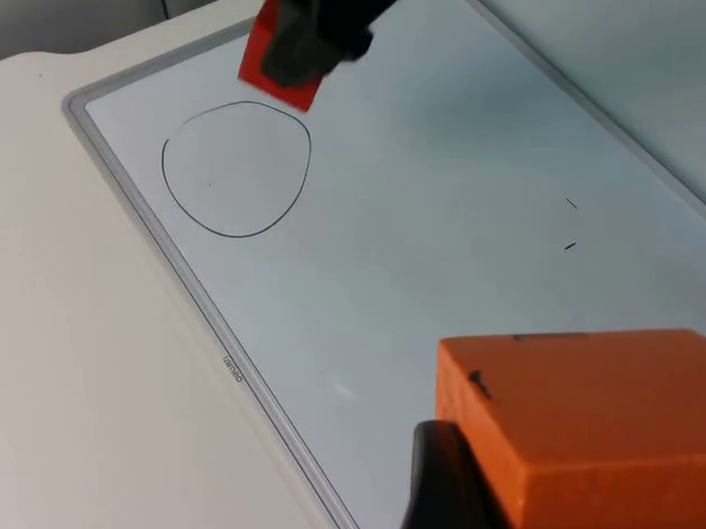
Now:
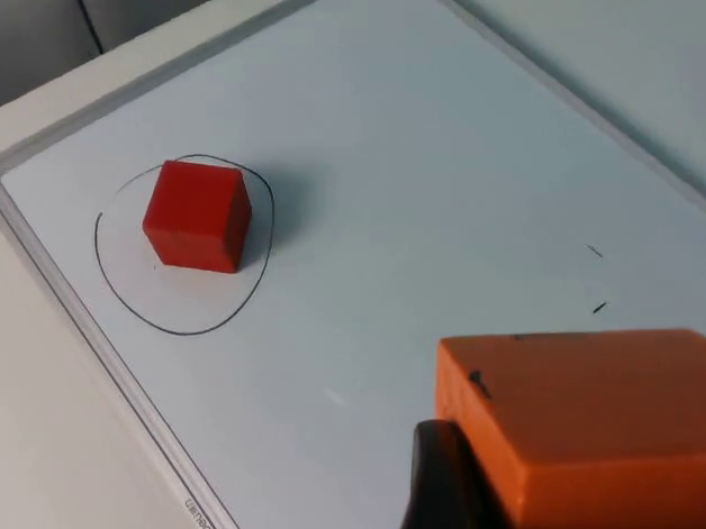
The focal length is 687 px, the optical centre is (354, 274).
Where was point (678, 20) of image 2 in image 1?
[657, 35]
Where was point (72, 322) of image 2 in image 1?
[139, 220]
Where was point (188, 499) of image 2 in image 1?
[225, 356]
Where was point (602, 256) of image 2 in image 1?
[575, 208]
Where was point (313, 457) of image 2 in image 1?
[328, 335]
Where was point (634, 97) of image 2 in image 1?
[614, 91]
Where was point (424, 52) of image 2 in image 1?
[443, 40]
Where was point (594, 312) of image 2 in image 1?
[565, 249]
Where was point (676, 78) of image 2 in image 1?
[650, 79]
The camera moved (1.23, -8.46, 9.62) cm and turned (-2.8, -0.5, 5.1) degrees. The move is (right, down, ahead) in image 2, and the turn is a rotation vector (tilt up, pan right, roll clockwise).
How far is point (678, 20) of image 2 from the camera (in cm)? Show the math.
Same point in image 1: (657, 35)
Lens distortion: small
With the camera's turn undone = (657, 35) rotated by (2.8, 0.5, -5.1) degrees = (646, -31)
Parallax in y = -31 − 20 = -51 px
Pixels from centre = -31 − 274 = -305 px
Depth = (focal length × move down − pixels from centre × move ahead) ÷ parallax = (687 × (-8.46) − (-305) × 9.62) ÷ (-51) = (-5812.02 − (-2934.1)) ÷ (-51) = -2877.92 ÷ (-51) = 56.4 cm
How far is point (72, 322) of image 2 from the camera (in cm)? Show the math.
Same point in image 1: (139, 220)
Lens distortion: small
With the camera's turn undone = (139, 220) rotated by (2.8, 0.5, -5.1) degrees = (139, 205)
Parallax in y = 205 − 322 = -117 px
Pixels from centre = 205 − 274 = -69 px
Depth = (focal length × move down − pixels from centre × move ahead) ÷ parallax = (687 × (-8.46) − (-69) × 9.62) ÷ (-117) = (-5812.02 − (-663.78)) ÷ (-117) = -5148.24 ÷ (-117) = 44.0 cm
